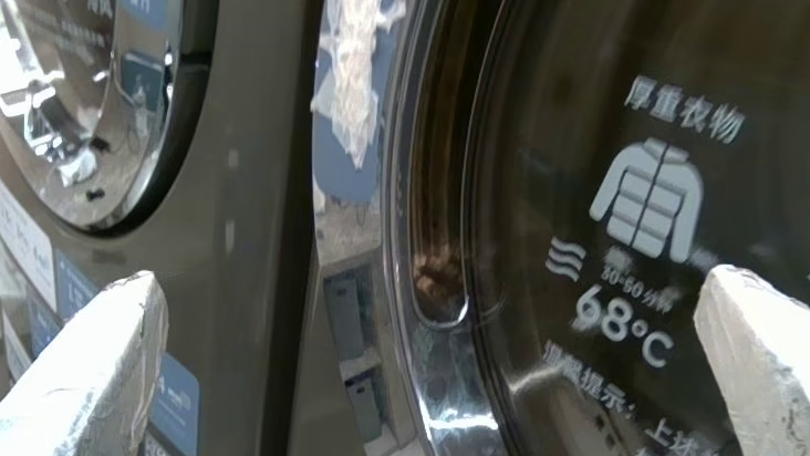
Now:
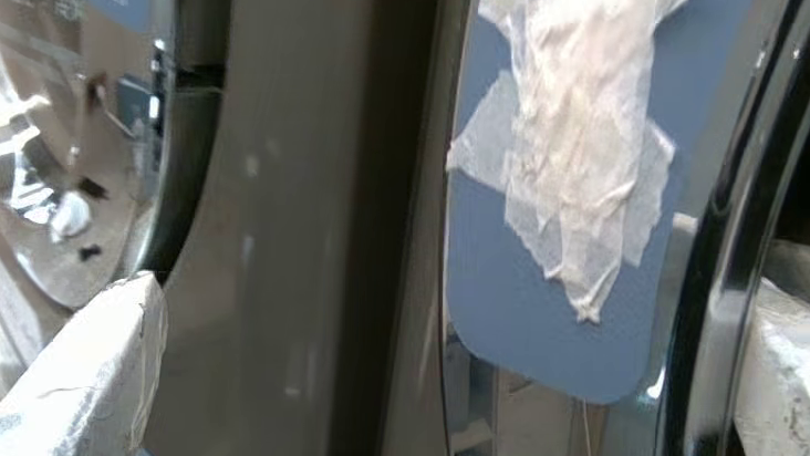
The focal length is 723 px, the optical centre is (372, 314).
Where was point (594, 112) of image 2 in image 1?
[356, 86]
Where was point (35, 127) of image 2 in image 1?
[52, 91]
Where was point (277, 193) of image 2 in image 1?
[243, 137]
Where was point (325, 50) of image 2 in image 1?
[275, 48]
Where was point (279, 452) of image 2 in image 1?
[241, 315]
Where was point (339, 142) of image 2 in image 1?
[283, 105]
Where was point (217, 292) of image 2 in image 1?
[202, 204]
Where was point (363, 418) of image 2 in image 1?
[297, 291]
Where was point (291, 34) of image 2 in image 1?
[254, 38]
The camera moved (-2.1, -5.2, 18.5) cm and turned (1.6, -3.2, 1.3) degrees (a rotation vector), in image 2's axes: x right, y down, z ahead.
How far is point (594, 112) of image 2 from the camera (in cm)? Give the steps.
In image 1: (356, 86)
Lens distortion: small
Corrected for the turn = (356, 86) rotated by (-1.6, 3.2, -1.3) degrees = (391, 108)
Shift in x = 391 − 594 = -203 px
Pixels from centre = 391 − 372 = 19 px
Depth = (focal length × move right − pixels from centre × move ahead) ÷ shift = (723 × (-2.1) − 19 × 18.5) ÷ (-203) = (-1518.3 − 351.5) ÷ (-203) = -1869.8 ÷ (-203) = 9.2 cm
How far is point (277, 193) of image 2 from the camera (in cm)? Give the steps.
In image 1: (243, 137)
Lens distortion: small
Corrected for the turn = (243, 137) rotated by (-1.6, 3.2, -1.3) degrees = (281, 162)
Shift in y = 162 − 193 = -31 px
Pixels from centre = 162 − 314 = -152 px
Depth = (focal length × move down − pixels from centre × move ahead) ÷ shift = (723 × (-5.2) − (-152) × 18.5) ÷ (-31) = (-3759.6 − (-2812)) ÷ (-31) = -947.6 ÷ (-31) = 30.6 cm
